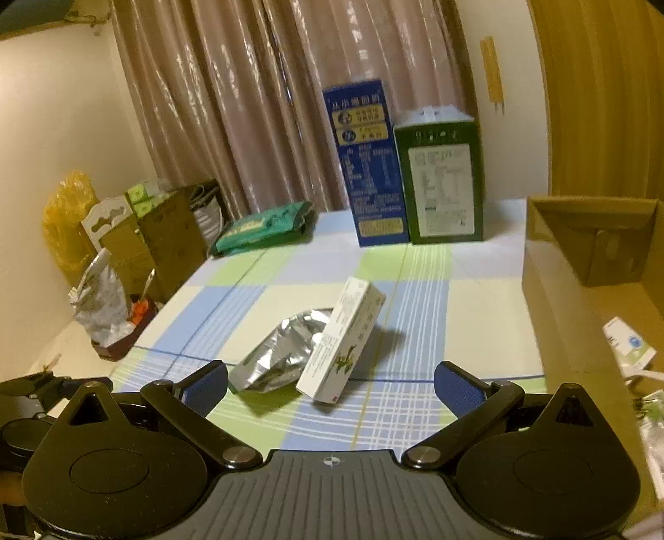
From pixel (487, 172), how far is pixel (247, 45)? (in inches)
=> 49.6 inches.
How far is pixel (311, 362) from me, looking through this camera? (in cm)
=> 29.9 centimetres.
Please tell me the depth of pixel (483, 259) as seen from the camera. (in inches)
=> 17.5 inches.
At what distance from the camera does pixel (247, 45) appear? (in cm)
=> 119.5 centimetres.
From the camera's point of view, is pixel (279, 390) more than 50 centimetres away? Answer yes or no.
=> No.
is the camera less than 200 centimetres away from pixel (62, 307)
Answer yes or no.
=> Yes.
